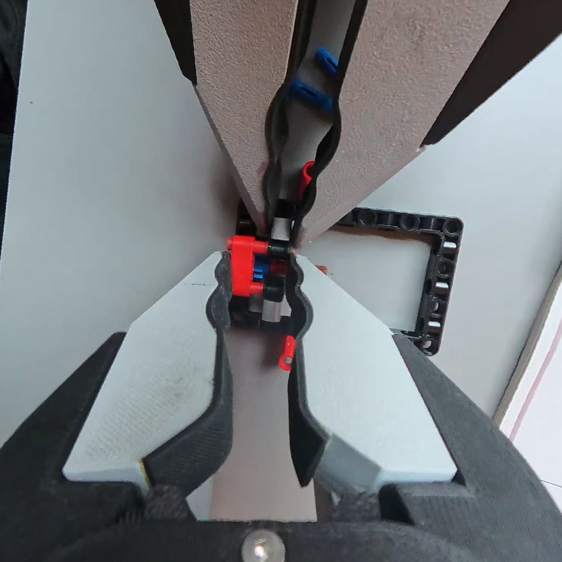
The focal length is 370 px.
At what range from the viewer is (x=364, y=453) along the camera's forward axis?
66 millimetres

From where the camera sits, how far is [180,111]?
161 millimetres

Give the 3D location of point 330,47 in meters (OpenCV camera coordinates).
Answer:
(0.018, -0.090, 0.151)

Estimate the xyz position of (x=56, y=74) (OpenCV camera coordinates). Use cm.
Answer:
(-10.1, -9.1, 16.5)

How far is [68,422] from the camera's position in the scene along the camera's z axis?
0.068 meters

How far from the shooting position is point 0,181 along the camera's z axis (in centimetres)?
21.0

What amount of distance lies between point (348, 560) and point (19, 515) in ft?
0.161

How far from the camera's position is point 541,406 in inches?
6.21

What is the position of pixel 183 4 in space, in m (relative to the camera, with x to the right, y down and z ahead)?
(-0.022, -0.061, 0.085)

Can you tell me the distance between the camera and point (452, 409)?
0.076m

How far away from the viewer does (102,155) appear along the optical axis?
16.8 centimetres

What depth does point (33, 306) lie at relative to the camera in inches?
7.26

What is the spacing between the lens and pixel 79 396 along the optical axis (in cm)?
7.4
